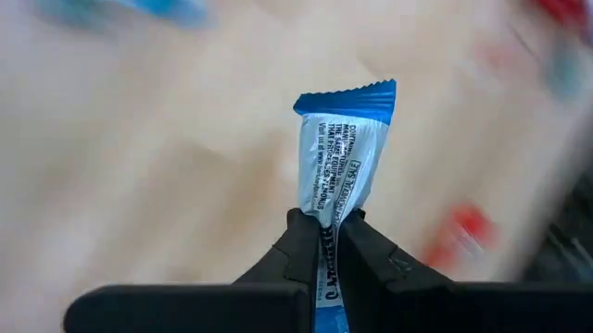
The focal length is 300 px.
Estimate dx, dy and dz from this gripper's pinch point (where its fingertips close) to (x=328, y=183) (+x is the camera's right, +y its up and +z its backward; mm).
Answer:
(-1, 15, 16)

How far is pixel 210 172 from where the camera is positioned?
25.1 cm

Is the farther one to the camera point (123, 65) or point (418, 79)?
point (418, 79)

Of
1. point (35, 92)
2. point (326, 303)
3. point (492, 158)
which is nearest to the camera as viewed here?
point (326, 303)

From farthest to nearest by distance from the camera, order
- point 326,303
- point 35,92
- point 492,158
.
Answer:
point 492,158 → point 35,92 → point 326,303

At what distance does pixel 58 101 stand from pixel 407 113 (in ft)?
0.960

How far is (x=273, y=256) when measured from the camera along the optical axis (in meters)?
0.070

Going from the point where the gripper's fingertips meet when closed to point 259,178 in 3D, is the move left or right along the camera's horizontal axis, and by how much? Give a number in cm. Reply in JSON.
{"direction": "left", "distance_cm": 4.4}

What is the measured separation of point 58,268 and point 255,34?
0.248 metres

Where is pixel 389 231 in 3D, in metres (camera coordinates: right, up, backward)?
(0.083, -0.057, -0.275)

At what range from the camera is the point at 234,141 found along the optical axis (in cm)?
25.4

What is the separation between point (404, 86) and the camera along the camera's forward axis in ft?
0.910

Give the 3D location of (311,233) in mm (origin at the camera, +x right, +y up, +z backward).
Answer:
(4, -18, -83)

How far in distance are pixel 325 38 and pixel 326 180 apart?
0.211 meters

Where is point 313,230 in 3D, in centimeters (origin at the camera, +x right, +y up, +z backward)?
(0.4, -1.8, -8.6)

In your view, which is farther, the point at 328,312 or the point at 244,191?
the point at 244,191

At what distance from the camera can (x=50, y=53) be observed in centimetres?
23.3

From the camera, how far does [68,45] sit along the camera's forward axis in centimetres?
23.5

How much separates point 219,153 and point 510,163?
27.9 cm

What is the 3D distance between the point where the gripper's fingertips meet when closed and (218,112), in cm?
17.6

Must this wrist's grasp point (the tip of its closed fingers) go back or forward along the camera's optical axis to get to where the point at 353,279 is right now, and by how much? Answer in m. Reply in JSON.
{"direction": "back", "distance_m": 0.036}

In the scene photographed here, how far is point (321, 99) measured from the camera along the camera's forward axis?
0.096 meters

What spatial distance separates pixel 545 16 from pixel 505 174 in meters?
0.166

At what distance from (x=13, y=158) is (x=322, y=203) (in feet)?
0.874

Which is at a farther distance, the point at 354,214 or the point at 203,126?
the point at 203,126

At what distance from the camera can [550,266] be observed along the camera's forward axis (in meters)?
0.284

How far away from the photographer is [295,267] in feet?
0.211
